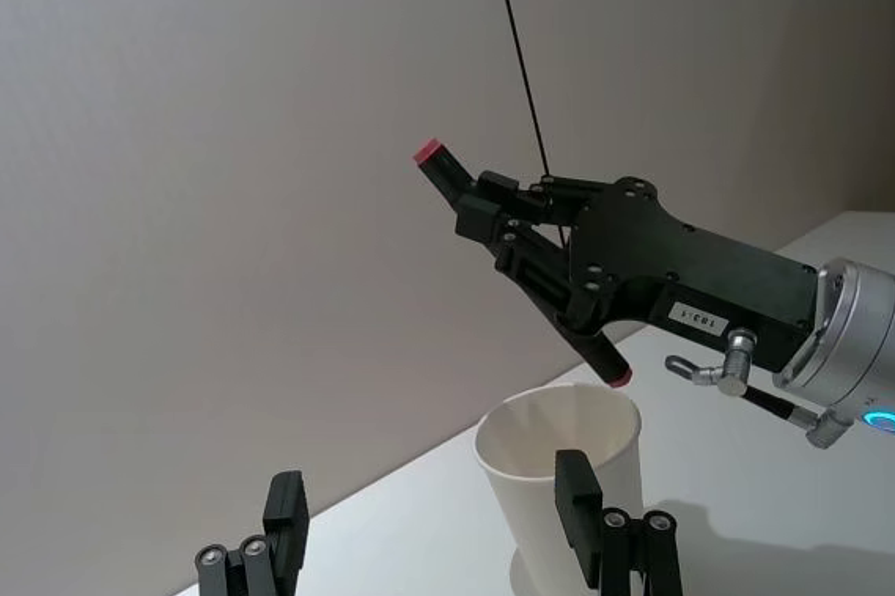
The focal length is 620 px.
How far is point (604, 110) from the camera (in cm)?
57.7
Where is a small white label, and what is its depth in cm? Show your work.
Pixel: (683, 313)
Edges: (672, 309), (724, 328)
Size in the image = sqrt((724 - 672)^2 + (328 - 309)^2) = 55 px
Physical size: about 2.0 cm
Depth = focal length * physical size / size in the image = 620 * 2.0 / 55 = 22.5 cm
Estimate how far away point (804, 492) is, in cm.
38.6
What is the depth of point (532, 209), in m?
0.289
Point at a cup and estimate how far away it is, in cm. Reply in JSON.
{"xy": [545, 420], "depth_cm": 36.4}
